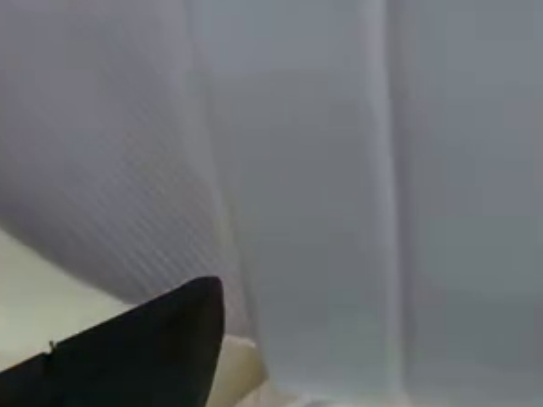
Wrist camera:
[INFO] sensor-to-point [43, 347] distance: 0.154 m
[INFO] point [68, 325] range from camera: 0.150 m
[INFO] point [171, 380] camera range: 0.090 m
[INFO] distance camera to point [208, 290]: 0.103 m
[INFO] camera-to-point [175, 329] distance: 0.091 m
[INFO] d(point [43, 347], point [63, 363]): 0.084 m
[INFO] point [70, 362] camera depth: 0.077 m
